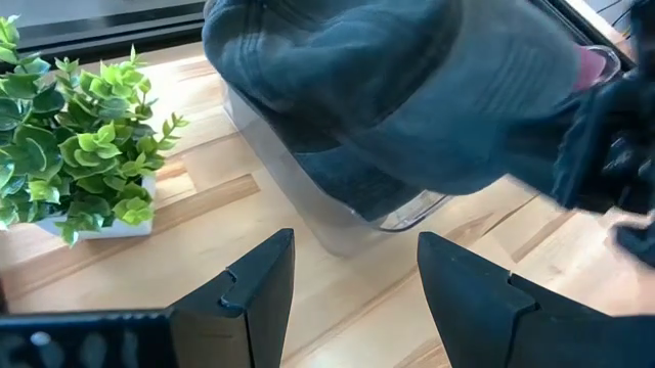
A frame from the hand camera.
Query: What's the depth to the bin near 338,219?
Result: 33.3 cm.
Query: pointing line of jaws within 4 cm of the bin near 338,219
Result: Nope.
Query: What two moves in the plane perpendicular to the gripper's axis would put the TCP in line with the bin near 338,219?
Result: Left 0.3 cm and down 8.9 cm.
